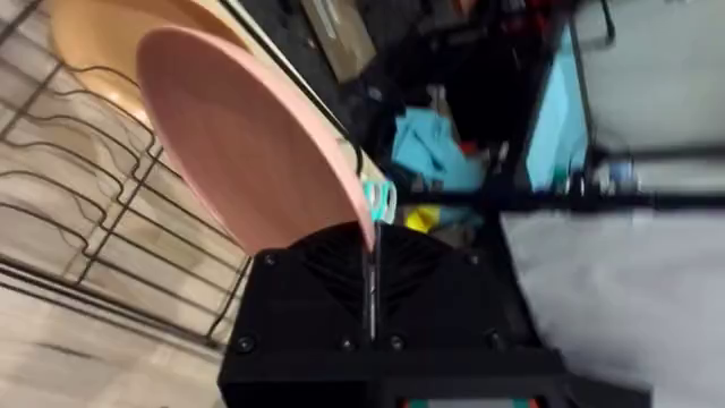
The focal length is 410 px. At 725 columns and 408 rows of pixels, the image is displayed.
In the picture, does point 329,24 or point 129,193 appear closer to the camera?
point 129,193

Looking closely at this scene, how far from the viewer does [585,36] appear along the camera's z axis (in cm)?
225.5

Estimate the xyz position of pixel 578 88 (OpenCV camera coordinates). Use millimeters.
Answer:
(1182, -613, 2322)

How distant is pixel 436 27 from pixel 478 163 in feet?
3.484

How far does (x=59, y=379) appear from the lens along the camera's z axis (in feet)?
1.204

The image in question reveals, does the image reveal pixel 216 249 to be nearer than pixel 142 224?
No

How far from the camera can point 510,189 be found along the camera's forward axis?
1447 mm

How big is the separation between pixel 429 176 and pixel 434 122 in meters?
0.314

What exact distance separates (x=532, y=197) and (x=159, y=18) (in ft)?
4.181

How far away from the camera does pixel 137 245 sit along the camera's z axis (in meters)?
0.420

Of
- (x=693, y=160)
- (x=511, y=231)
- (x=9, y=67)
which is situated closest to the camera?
(x=9, y=67)

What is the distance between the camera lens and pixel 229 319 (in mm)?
502

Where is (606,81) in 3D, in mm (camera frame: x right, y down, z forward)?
(1444, -709, 2500)

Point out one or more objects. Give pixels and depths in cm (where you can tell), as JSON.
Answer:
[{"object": "pink plate", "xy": [262, 149]}, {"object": "orange-tan plate", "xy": [108, 47], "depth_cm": 36.2}]

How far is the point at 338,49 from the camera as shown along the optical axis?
6.716 feet

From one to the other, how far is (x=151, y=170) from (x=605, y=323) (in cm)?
128.8

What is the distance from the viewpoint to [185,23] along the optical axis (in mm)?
344

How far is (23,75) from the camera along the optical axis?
13.80 inches
